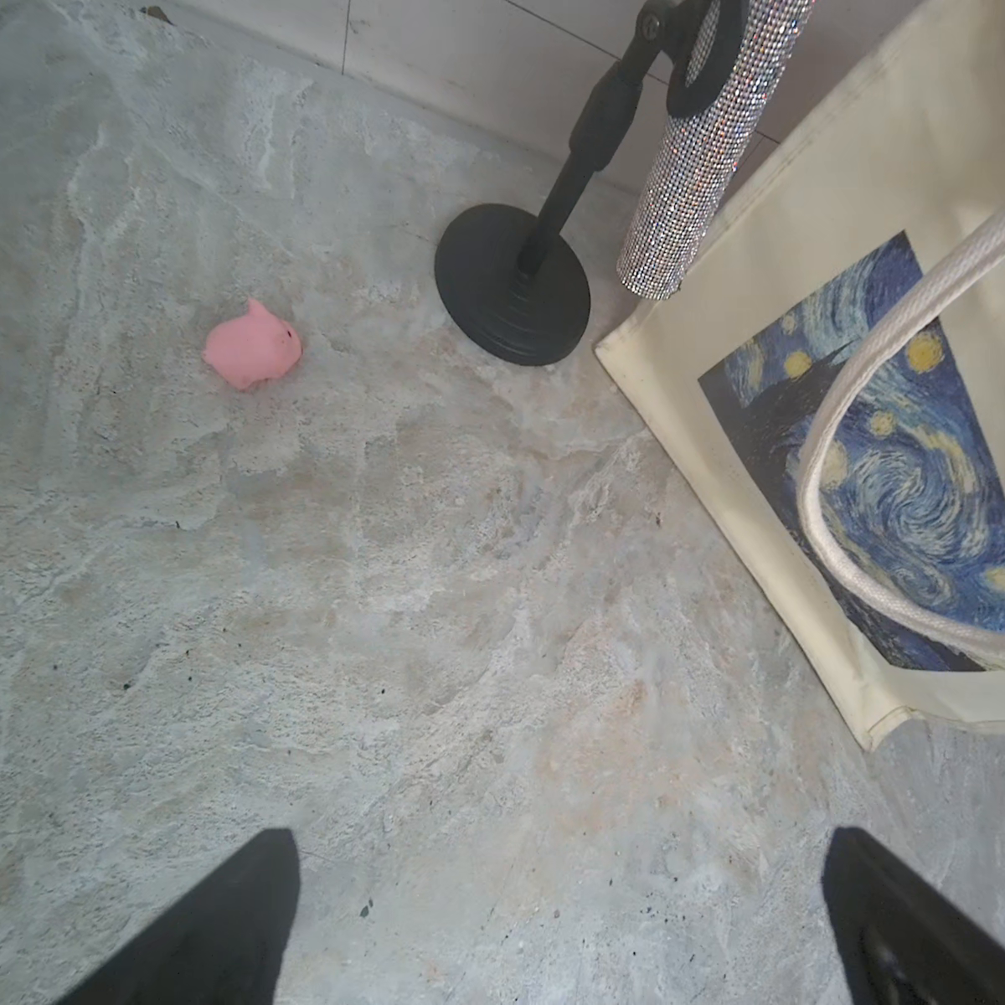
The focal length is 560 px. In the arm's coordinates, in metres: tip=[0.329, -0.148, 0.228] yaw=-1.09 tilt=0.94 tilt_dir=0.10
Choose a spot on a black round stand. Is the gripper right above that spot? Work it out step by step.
Black round stand: pixel (525, 316)
Going straight down, the gripper lands at: (367, 794)
Offset right in the image: about 0.062 m
Offset up in the image: about 0.273 m
Image right, in the arm's axes = (cos(yaw), sin(yaw)) = (cos(-1.09), sin(-1.09)) = (0.462, -0.887)
Image up, in the arm's axes = (-sin(yaw), cos(yaw)) = (0.887, 0.462)
Move = offset right * image right + offset up * image up = 0.062 * (0.462, -0.887) + 0.273 * (0.887, 0.462) = (0.271, 0.071) m
Goal = tip + move = (0.329, -0.148) + (0.271, 0.071) = (0.600, -0.077) m
Distance to move = sqrt(0.271^2 + 0.071^2) = 0.280 m
Lined up (within 0.02 m)? 0.280 >= 0.02, so no
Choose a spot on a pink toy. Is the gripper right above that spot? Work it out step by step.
Pink toy: pixel (251, 347)
Going straight down, the gripper lands at: (367, 794)
Offset right in the image: about -0.085 m
Offset up in the image: about 0.198 m
Image right, in the arm's axes = (cos(yaw), sin(yaw)) = (cos(-1.09), sin(-1.09)) = (0.462, -0.887)
Image up, in the arm's axes = (-sin(yaw), cos(yaw)) = (0.887, 0.462)
Move = offset right * image right + offset up * image up = -0.085 * (0.462, -0.887) + 0.198 * (0.887, 0.462) = (0.136, 0.167) m
Goal = tip + move = (0.329, -0.148) + (0.136, 0.167) = (0.465, 0.019) m
Distance to move = sqrt(0.136^2 + 0.167^2) = 0.215 m
Lined up (within 0.02 m)? 0.215 >= 0.02, so no
